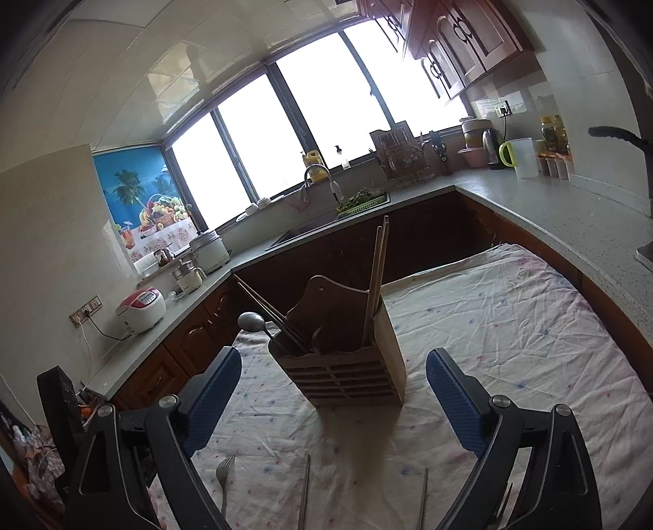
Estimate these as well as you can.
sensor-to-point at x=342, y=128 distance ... 170.0 centimetres.
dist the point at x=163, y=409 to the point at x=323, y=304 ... 27.0 centimetres.
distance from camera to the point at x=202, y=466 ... 29.7 centimetres.
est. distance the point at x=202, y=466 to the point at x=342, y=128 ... 207.1 centimetres.
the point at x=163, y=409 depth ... 6.3 centimetres.
